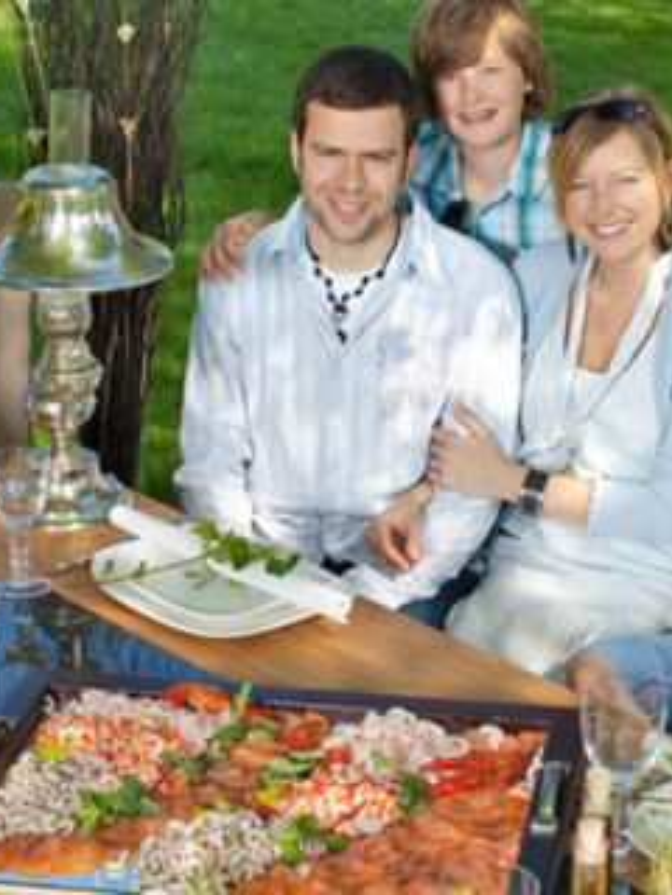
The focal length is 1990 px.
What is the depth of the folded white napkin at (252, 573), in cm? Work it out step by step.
Edge pixels: (114, 506), (352, 608)
True size ≈ 43.0 cm
Size in the image = √((352 − 114)² + (608 − 506)²) = 259 px
Depth = focal length × true size ÷ size in the image = 1990 × 43.0 ÷ 259 = 330.4 cm
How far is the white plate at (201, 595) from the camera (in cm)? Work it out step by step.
Edge pixels: (89, 561), (313, 616)
True size ≈ 37.9 cm
Size in the image = √((313 − 89)² + (616 − 561)²) = 231 px
Depth = focal length × true size ÷ size in the image = 1990 × 37.9 ÷ 231 = 326.5 cm
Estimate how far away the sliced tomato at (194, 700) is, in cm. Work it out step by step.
Edge pixels: (165, 692), (232, 702)
True size ≈ 9.7 cm
Size in the image = √((232 − 165)² + (702 − 692)²) = 68 px
Depth = focal length × true size ÷ size in the image = 1990 × 9.7 ÷ 68 = 283.9 cm
